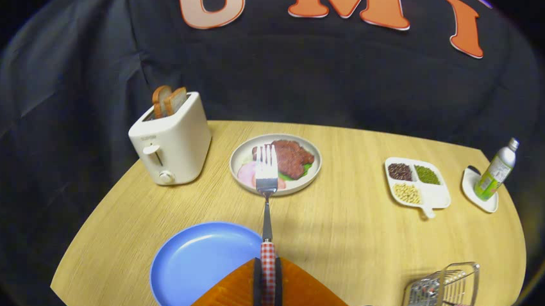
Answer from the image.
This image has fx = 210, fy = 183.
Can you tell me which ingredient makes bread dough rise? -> Yeast
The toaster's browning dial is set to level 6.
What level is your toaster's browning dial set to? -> Level 6
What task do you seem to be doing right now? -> Using a fork to handle food
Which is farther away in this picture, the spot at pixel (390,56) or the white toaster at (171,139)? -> spot at pixel (390,56)
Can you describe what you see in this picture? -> A fork is held over a plate of food on a light wooden table, with a white toaster holding bread, an empty blue plate, a divided white dish, a bottle and a metal wire rack around it, in front of a dark cloth with orange letters.
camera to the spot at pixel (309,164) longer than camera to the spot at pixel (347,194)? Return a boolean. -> True
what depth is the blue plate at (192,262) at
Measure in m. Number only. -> 0.268
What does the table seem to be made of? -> Light-coloured wood
